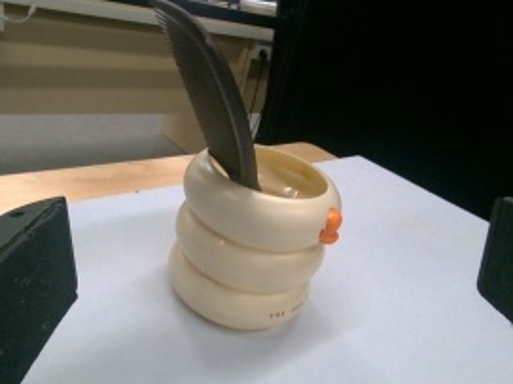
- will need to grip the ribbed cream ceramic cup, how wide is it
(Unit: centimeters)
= 9.4
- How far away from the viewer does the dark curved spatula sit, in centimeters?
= 19.5
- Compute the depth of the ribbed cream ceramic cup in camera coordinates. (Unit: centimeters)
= 23.3
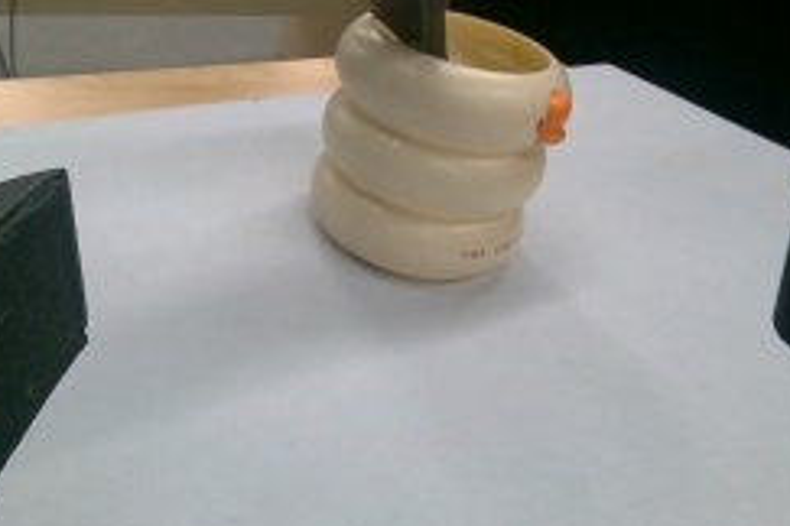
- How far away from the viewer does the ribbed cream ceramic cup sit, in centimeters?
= 27.5
